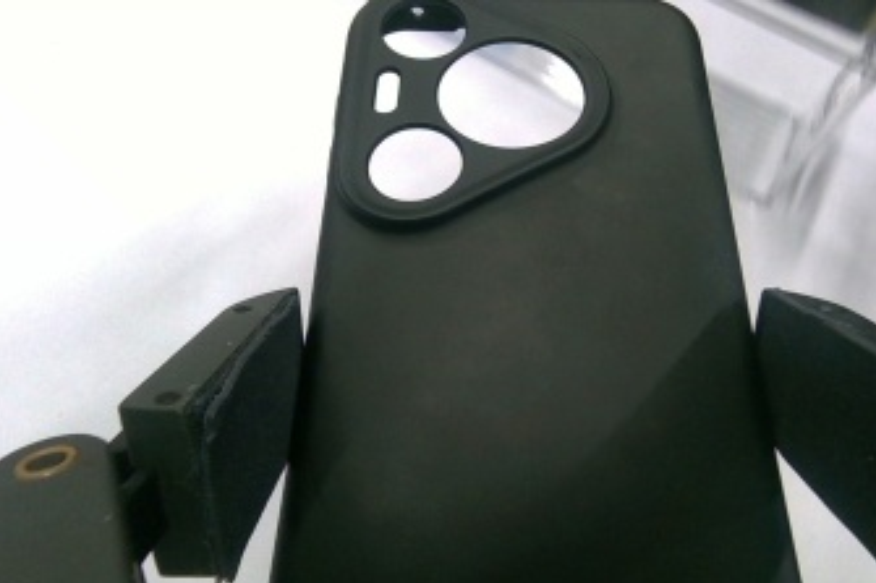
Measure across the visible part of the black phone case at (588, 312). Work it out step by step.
Physical size ≈ 6.7 cm
Endpoints: (311, 311), (745, 314)
Apparent size = √((745 − 311)² + (314 − 311)²) = 434 px
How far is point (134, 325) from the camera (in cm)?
17.5
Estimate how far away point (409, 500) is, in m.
0.077
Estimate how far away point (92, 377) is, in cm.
16.3
